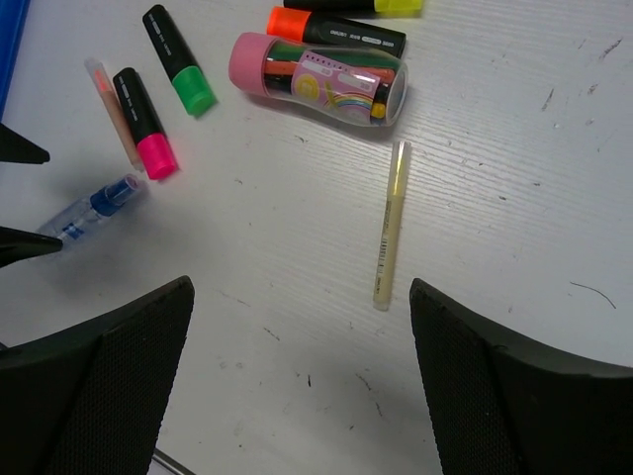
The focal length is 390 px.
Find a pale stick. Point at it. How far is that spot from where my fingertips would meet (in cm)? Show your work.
Where the fingertips would meet: pixel (300, 286), depth ≈ 14.9 cm
Pale stick: pixel (390, 226), depth ≈ 27.1 cm
Ahead = object depth - fingertip depth = 27.1 - 14.9 = 12.2 cm
Right of the fingertips ≈ 5.7 cm
Down from the fingertips ≈ -2.9 cm
Distance = √(ahead² + right² + down²) = √(12.2² + 5.7² + (-2.9)²) = 13.8 cm
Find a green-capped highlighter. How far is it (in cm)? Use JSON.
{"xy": [178, 59], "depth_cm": 31.9}
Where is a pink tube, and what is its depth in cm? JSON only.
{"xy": [316, 77], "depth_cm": 25.4}
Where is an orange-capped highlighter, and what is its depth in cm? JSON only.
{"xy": [336, 31], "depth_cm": 27.8}
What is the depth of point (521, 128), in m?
0.252
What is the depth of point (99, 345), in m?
0.086
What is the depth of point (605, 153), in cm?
23.8
